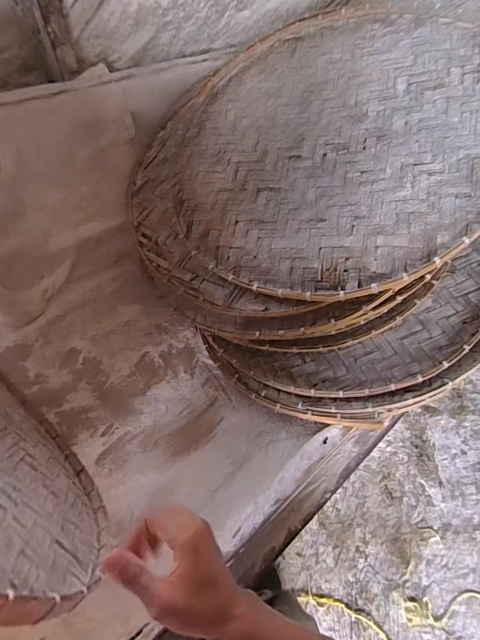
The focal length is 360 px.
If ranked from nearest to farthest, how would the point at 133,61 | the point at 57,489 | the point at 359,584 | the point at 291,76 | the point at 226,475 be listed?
the point at 57,489 < the point at 226,475 < the point at 291,76 < the point at 133,61 < the point at 359,584

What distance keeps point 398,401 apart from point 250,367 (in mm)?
307

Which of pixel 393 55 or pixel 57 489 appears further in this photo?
pixel 393 55

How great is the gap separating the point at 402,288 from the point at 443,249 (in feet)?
0.36

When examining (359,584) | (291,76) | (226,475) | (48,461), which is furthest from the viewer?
(359,584)

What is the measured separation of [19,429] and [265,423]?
44.3cm

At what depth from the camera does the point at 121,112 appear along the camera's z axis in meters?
0.93

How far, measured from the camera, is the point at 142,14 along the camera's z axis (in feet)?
3.08

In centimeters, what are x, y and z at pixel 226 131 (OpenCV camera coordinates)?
(-3.1, -45.3, 83.8)

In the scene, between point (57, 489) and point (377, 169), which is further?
point (377, 169)

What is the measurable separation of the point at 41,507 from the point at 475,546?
1.42 m

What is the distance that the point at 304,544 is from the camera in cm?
125.7

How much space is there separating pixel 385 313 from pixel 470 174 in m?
0.29

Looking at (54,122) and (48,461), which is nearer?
(48,461)

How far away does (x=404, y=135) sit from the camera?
2.160 ft

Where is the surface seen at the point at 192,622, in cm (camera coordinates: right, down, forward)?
(-3.8, 25.3, 31.8)

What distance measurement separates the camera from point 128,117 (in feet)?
3.09

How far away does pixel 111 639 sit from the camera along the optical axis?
0.57 meters

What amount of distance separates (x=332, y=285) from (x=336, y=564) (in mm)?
1068

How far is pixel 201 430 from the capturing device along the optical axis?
0.76 m

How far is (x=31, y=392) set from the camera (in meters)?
0.79

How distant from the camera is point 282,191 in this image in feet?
2.40

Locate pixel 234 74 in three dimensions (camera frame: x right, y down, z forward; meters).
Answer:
(-0.011, -0.622, 0.873)
